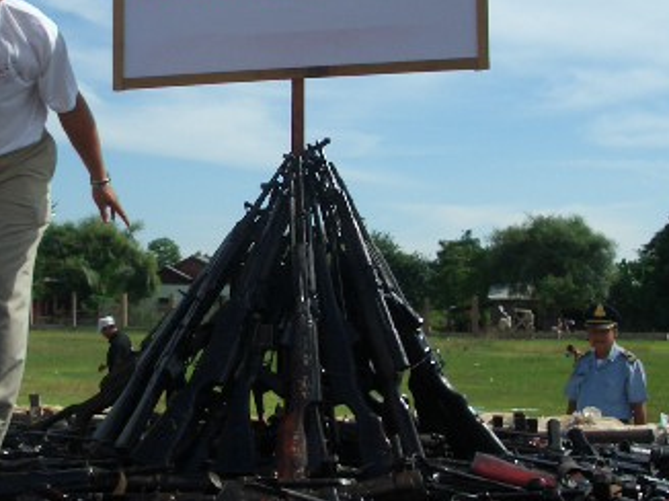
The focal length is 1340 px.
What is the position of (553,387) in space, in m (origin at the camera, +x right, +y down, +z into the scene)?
(3.52, 2.20, 21.84)

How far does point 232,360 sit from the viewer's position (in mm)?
4849

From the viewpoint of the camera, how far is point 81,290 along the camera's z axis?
241 ft

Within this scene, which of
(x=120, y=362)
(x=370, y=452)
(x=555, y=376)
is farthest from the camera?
(x=555, y=376)

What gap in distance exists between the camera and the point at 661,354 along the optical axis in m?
39.4

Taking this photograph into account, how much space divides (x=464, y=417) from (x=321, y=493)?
114cm

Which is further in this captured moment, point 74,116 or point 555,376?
point 555,376

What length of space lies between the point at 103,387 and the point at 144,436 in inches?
45.9

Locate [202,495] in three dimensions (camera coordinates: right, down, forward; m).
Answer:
(-0.42, 0.77, 4.25)

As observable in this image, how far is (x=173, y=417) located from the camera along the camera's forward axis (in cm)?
479

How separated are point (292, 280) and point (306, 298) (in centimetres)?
13

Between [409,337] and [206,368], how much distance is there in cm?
82

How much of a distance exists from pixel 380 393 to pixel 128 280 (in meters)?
72.1

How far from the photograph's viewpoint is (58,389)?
18490 mm

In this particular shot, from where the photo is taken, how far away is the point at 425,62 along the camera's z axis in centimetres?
555

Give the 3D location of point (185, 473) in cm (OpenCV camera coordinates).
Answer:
(-52, 77, 465)

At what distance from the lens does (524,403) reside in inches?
691

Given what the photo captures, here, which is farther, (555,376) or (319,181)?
(555,376)

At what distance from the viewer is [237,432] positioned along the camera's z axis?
471 centimetres

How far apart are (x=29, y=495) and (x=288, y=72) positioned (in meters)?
2.16

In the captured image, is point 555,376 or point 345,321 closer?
point 345,321

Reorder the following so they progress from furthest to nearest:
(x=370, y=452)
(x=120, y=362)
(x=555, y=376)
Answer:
(x=555, y=376) → (x=120, y=362) → (x=370, y=452)

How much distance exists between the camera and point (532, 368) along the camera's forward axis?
28654 mm
